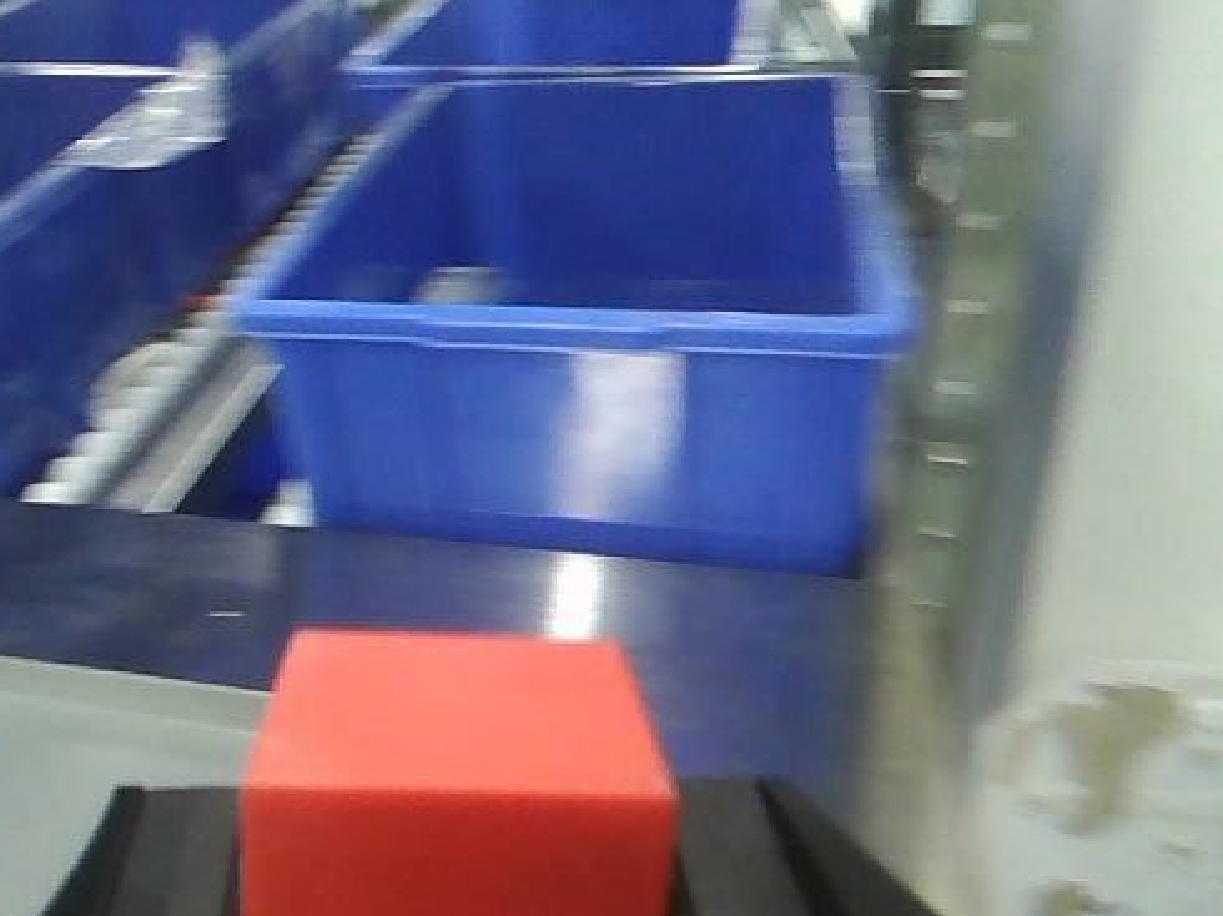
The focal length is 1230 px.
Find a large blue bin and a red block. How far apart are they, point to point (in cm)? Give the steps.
Large blue bin: at (667, 273), depth ≈ 103.5 cm
Red block: at (462, 797), depth ≈ 9.6 cm
Offset across the image ≈ 29.8 cm
Depth offset = 103.5 - 9.6 = 93.9 cm
Total distance = √(offset across the image² + depth offset²) = √(29.8² + 93.9²) = 98.5 cm
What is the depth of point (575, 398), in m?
0.64
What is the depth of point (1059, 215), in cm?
77.7
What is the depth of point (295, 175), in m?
1.30
